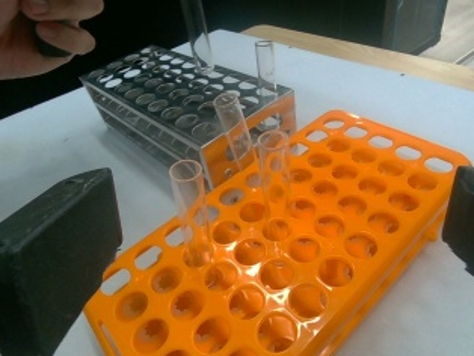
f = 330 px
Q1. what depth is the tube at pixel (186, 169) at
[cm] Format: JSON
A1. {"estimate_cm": 15.5}

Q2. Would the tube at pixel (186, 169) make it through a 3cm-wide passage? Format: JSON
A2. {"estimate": true}

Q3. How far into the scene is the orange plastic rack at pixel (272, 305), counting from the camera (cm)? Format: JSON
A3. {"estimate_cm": 16.6}

